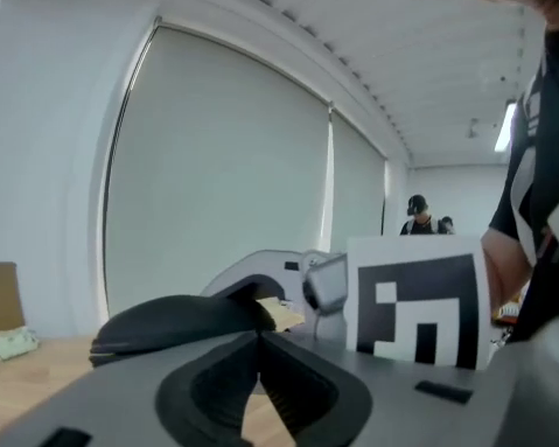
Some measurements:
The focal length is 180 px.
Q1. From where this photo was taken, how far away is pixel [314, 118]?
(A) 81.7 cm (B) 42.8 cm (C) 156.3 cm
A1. C

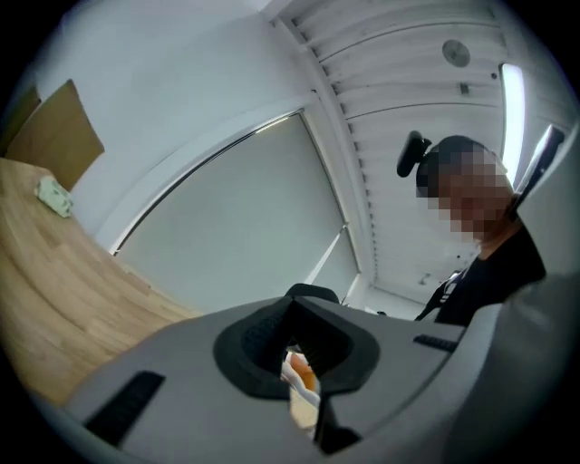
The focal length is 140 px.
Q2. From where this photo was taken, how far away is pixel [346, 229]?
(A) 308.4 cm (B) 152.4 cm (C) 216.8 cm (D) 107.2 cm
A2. C

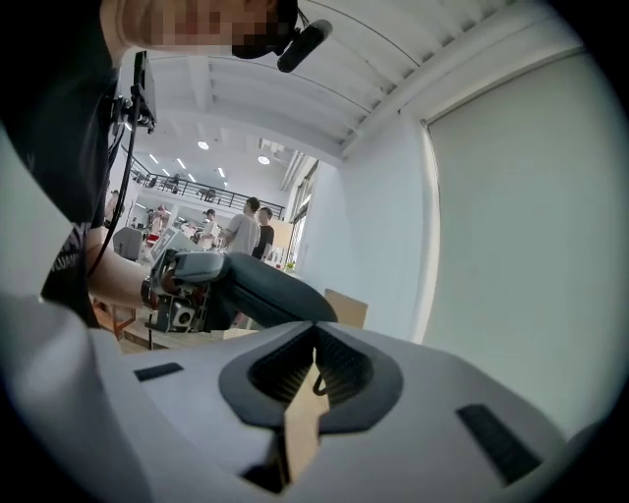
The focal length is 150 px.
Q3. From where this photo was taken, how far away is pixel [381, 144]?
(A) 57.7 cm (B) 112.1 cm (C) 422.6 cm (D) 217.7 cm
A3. B

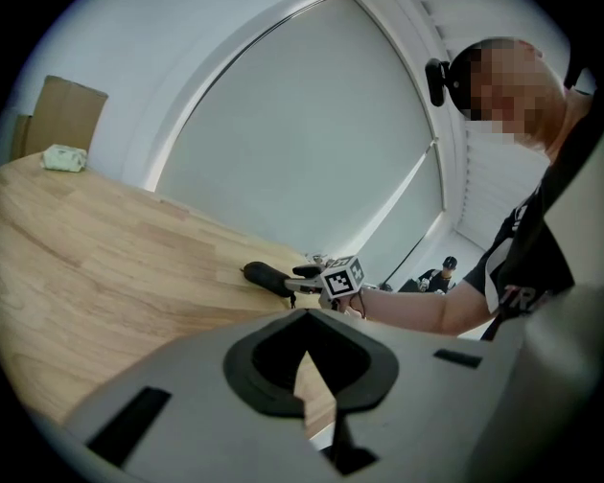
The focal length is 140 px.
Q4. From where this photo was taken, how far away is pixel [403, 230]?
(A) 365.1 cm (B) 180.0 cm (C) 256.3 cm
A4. B

